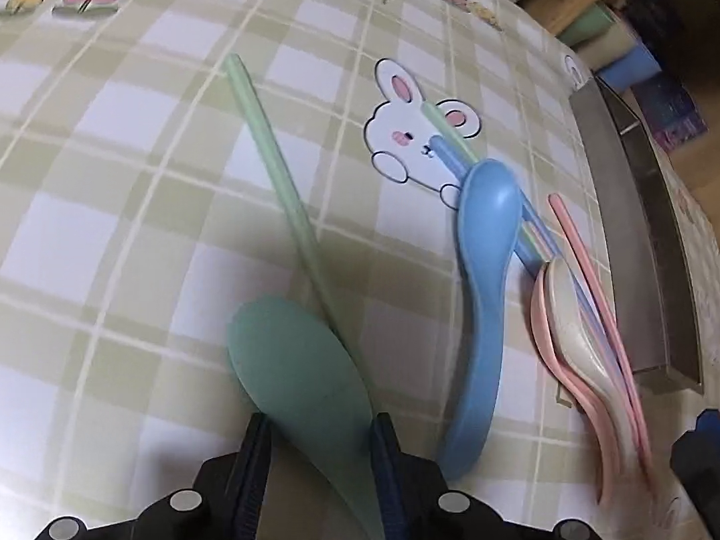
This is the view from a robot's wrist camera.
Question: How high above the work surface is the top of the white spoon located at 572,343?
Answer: 2.7 centimetres

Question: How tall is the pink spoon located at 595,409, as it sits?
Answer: 2.0 centimetres

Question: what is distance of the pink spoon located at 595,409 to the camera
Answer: 17.4 centimetres

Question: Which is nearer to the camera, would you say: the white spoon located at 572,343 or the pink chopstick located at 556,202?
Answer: the white spoon

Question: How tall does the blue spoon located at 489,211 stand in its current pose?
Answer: 2.0 centimetres

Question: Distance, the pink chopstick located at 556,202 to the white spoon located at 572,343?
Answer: 10.3 centimetres

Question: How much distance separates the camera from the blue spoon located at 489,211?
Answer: 17.8 centimetres

